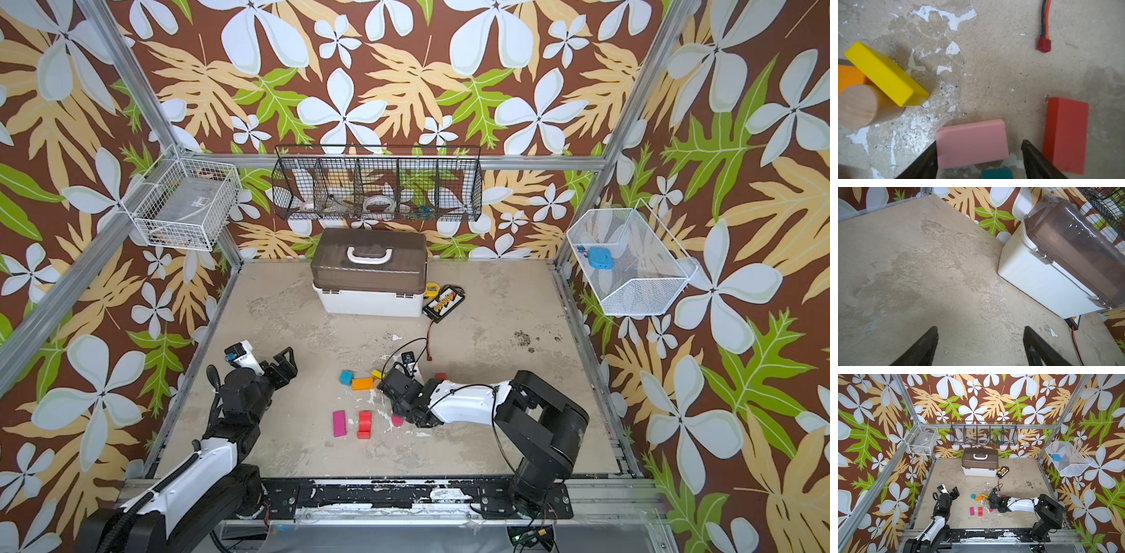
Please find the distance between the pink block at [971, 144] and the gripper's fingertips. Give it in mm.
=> approximately 14 millimetres
